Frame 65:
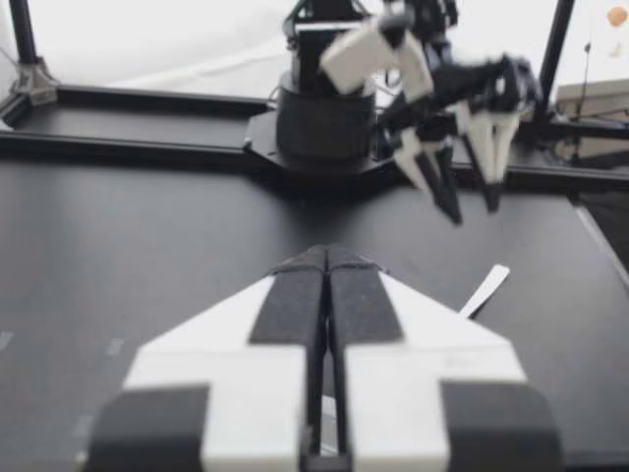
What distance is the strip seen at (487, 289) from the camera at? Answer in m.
0.582 m
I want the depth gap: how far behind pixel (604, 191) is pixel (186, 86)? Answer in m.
0.219 m
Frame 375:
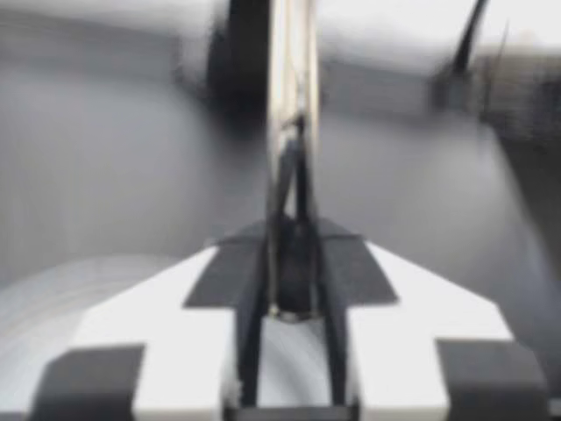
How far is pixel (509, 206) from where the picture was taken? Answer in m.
0.618 m
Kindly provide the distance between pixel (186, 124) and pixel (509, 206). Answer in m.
0.371 m
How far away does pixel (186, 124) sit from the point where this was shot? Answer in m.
0.630 m
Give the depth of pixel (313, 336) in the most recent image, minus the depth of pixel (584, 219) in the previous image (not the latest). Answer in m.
-0.273 m
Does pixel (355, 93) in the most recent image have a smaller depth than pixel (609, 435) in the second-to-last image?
No
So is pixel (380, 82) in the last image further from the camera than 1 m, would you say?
No
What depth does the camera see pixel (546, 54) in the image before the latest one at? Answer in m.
0.858 m
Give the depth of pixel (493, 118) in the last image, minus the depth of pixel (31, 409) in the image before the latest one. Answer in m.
0.358 m
